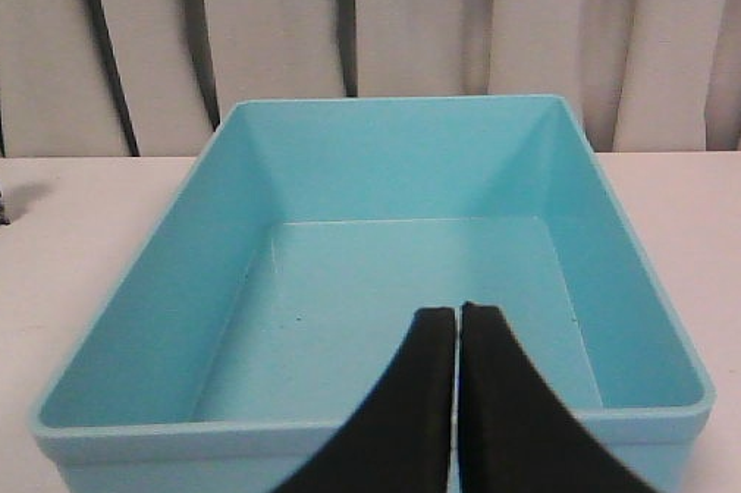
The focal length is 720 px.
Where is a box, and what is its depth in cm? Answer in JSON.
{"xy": [373, 110], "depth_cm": 53.1}
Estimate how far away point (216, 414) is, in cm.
38.9
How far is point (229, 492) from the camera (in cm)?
26.8
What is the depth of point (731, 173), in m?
0.663
